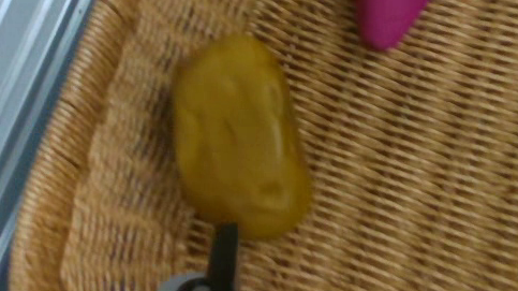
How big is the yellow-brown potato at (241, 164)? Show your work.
Physical size ≈ 8.9 cm
Opposite edges: (212, 44), (259, 238)
Size in the image = √((259 − 212)² + (238 − 44)²) = 200 px
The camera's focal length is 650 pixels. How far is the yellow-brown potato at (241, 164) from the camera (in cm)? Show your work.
Depth = focal length × physical size ÷ size in the image = 650 × 8.9 ÷ 200 = 28.9 cm
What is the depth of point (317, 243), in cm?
31.0
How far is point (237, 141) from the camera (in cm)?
27.7
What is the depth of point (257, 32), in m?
0.34
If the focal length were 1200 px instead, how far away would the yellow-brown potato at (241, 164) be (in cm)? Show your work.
Depth = focal length × physical size ÷ size in the image = 1200 × 8.9 ÷ 200 = 53.4 cm
